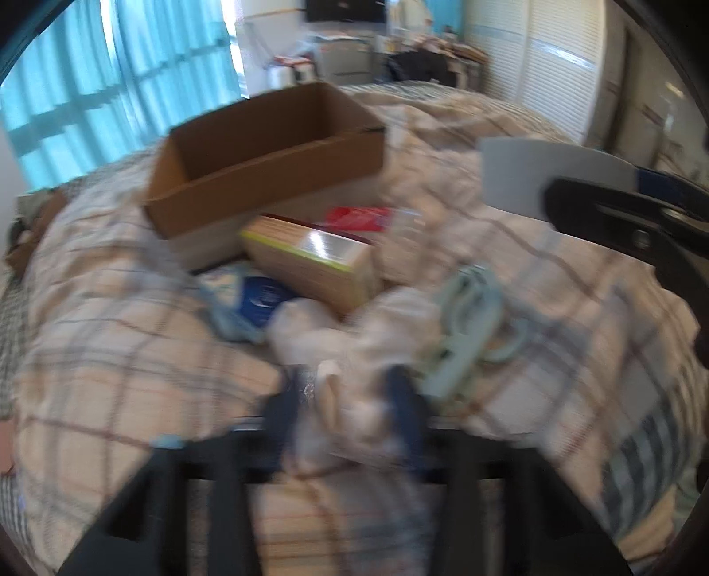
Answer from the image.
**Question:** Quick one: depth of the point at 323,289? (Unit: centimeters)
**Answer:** 17.1

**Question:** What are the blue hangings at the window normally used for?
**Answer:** They are curtains, used to block light and give privacy.

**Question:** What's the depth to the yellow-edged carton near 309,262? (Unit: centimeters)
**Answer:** 16.2

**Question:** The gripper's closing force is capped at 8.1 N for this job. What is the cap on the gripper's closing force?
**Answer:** The closing force is capped at 8.1 N.

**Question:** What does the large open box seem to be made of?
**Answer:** It seems to be made of brown cardboard.

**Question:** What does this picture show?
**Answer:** A gripper is closing on a whitish, soft-looking item on a plaid bedspread, with an open box, a small carton, packets and a pale green object nearby.

